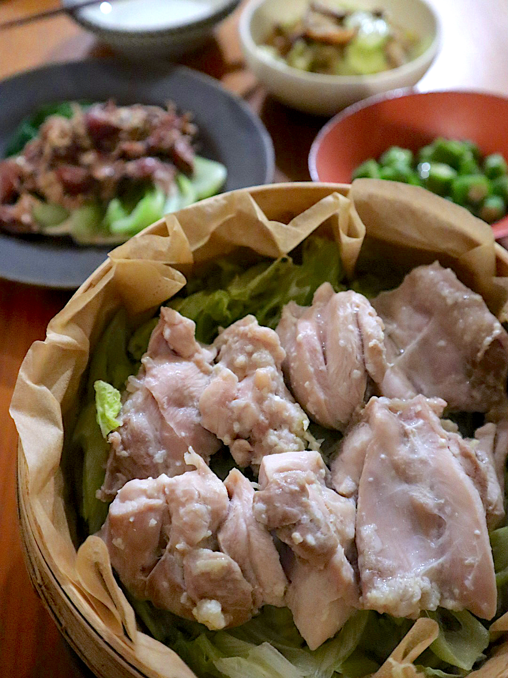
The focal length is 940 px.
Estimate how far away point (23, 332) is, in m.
0.478
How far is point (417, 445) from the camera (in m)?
0.335
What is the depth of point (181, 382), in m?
0.355
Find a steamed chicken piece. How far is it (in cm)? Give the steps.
Position in the image: (415, 513)
Endpoints: (381, 399), (443, 607)
Size in the image = √((443 − 381)² + (607 − 399)²) = 217 px
Real size ≈ 7.5 cm
Distance = focal length × real size ÷ size in the image = 940 × 7.5 ÷ 217 = 32.5 cm
